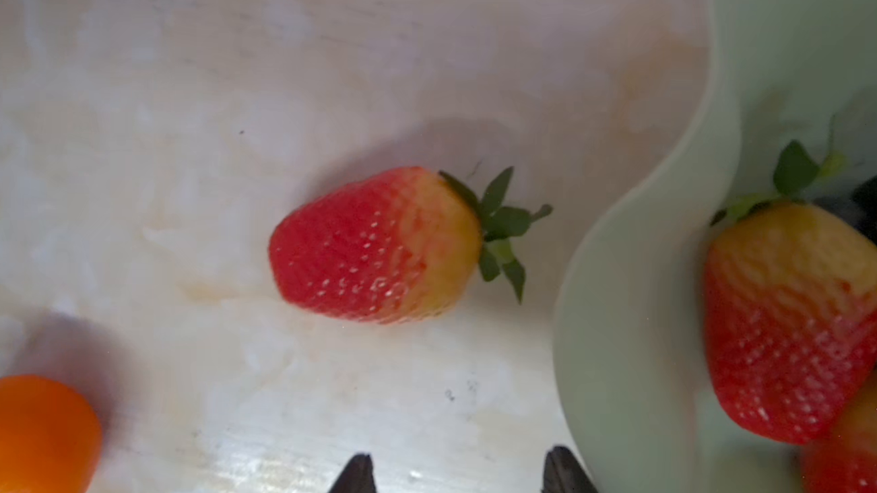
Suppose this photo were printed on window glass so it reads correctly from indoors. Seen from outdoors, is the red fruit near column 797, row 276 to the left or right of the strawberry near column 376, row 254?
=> left
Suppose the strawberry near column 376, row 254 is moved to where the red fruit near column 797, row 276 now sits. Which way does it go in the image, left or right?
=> right
